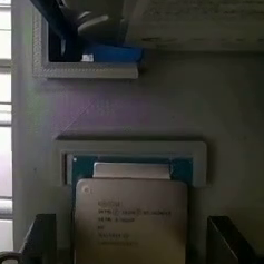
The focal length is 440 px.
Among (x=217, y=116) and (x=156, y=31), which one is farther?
(x=217, y=116)

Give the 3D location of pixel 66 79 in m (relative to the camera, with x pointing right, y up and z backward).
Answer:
(-0.026, 0.021, -0.170)

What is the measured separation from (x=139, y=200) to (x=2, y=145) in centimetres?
6.1

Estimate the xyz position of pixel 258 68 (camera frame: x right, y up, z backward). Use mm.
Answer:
(49, 25, -174)

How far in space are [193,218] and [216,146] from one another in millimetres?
30

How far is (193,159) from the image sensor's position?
16.7 cm

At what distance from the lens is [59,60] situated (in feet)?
0.454

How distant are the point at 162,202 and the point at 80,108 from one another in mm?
47

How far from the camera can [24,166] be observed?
0.174 m

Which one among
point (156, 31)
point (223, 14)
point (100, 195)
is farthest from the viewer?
point (100, 195)

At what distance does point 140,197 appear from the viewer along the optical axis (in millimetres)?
165

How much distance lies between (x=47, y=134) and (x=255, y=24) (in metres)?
0.098

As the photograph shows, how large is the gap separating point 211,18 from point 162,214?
9.1 cm

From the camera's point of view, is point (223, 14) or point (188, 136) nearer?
point (223, 14)

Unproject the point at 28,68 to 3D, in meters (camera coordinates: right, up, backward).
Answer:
(-0.041, 0.025, -0.170)

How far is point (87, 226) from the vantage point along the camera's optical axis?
165mm

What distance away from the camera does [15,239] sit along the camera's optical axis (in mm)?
178

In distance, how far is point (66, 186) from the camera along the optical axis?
17.4cm

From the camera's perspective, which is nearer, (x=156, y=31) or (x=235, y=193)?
(x=156, y=31)

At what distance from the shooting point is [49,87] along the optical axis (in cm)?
17.0

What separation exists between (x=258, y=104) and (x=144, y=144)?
1.91 inches

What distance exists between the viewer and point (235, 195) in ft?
0.590

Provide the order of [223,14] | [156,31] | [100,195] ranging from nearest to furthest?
1. [223,14]
2. [156,31]
3. [100,195]
